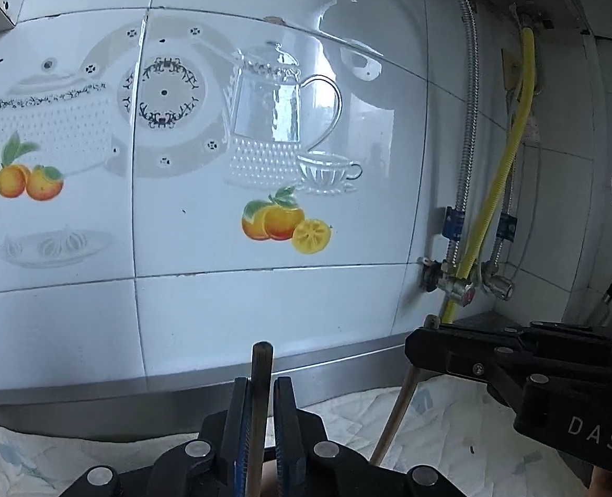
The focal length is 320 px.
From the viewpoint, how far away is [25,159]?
0.177 m

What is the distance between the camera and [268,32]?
0.252 m

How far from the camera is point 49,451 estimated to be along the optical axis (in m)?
0.194

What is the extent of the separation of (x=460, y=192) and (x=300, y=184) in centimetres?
21.8

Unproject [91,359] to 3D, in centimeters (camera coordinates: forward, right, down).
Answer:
(24.2, -20.3, 9.9)

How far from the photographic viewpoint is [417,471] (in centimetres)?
6.2

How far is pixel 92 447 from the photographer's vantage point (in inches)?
8.71

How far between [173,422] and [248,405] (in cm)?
24.1

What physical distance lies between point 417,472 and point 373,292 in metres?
0.338

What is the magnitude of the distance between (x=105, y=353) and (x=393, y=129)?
38.7 cm

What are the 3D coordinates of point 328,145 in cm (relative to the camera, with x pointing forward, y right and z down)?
(31.2, 2.5, -10.4)

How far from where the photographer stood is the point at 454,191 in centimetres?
42.6

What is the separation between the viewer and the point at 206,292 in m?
0.288

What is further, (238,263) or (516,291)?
(516,291)

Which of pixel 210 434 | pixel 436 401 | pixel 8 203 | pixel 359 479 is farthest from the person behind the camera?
pixel 436 401

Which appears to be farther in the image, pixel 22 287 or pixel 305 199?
pixel 305 199

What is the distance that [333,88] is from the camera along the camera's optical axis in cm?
29.9

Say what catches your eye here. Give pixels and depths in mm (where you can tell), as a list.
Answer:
- light wooden stick [396,417]: 158 mm
- metal hose [469,122]: 349 mm
- valve [464,289]: 377 mm
- yellow hose [501,185]: 391 mm
- white quilted cloth [446,467]
- glossy white tiled wall [211,300]: 292 mm
